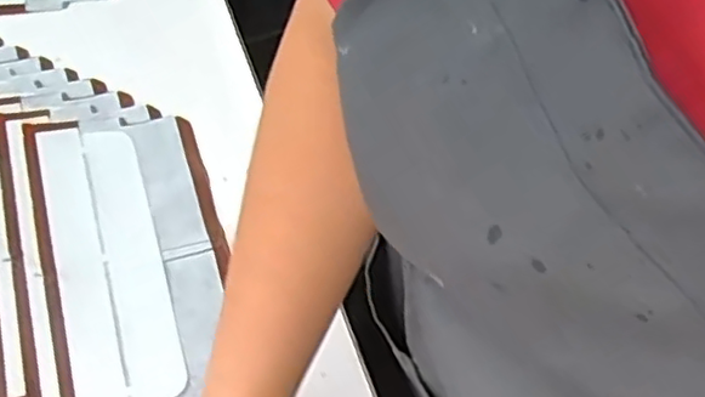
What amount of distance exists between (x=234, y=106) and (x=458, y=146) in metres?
0.54

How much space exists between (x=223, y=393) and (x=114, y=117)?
0.31m

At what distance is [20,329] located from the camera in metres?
0.47

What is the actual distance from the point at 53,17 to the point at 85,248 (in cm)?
24.5

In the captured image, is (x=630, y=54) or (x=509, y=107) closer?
(x=630, y=54)

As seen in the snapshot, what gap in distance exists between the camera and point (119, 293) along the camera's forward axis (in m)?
0.49

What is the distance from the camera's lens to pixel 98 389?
17.81 inches

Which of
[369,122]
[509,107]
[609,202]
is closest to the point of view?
[609,202]

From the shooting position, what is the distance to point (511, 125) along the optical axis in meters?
0.20

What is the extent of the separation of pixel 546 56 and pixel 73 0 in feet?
1.86

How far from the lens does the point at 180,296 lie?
0.50 meters

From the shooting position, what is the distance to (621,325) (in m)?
0.19

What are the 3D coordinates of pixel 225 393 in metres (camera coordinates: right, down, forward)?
(-0.060, 0.091, 0.341)

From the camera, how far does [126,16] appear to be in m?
0.66

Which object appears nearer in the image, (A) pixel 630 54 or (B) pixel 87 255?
(A) pixel 630 54

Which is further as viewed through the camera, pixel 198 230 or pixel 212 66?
pixel 212 66

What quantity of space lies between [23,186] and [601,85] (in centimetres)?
46.2

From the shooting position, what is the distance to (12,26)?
61.2cm

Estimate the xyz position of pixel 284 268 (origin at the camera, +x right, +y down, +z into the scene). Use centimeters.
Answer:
(-3.2, 3.2, 33.6)

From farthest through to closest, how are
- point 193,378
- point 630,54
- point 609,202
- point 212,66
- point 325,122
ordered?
point 212,66, point 193,378, point 325,122, point 609,202, point 630,54

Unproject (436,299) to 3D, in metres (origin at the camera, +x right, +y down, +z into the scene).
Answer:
(0.030, 0.037, 0.279)

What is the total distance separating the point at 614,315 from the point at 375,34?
10.6 cm

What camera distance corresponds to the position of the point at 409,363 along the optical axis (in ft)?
1.45
